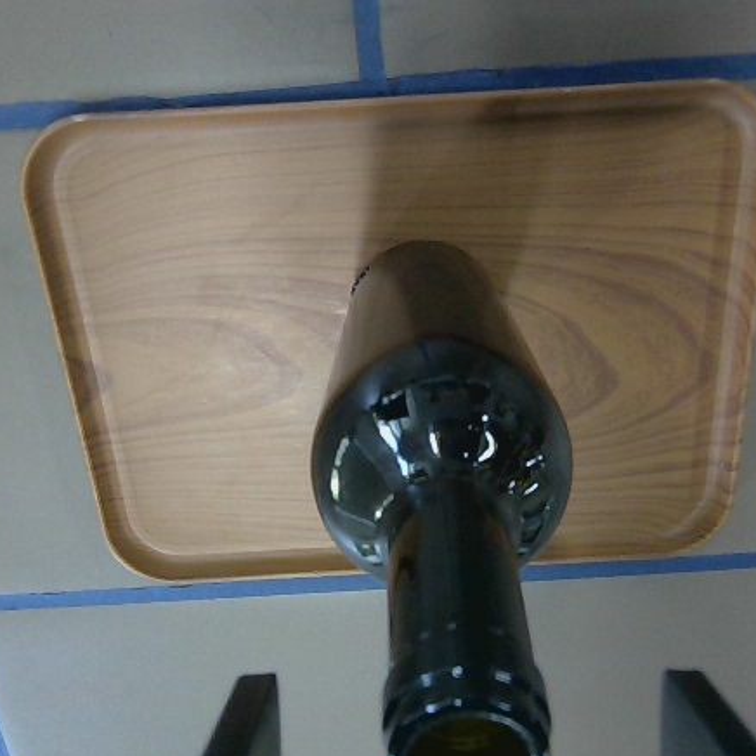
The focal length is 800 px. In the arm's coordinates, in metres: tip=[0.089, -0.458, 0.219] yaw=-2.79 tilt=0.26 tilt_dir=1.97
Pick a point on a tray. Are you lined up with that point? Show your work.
Tray: pixel (205, 238)
Spot straight below the gripper: (467, 707)
Offset right in the image ~ -0.095 m
Offset up in the image ~ 0.059 m
Image right, in the arm's axes = (cos(yaw), sin(yaw)) = (cos(-2.79), sin(-2.79)) = (-0.939, -0.344)
Image up, in the arm's axes = (-sin(yaw), cos(yaw)) = (0.344, -0.939)
Move = offset right * image right + offset up * image up = -0.095 * (-0.939, -0.344) + 0.059 * (0.344, -0.939) = (0.110, -0.023) m
Goal = tip + move = (0.089, -0.458) + (0.110, -0.023) = (0.199, -0.481) m
Length of the move = sqrt(0.110**2 + (-0.023)**2) = 0.112 m
Lined up (within 0.02 m)? 0.112 >= 0.02, so no
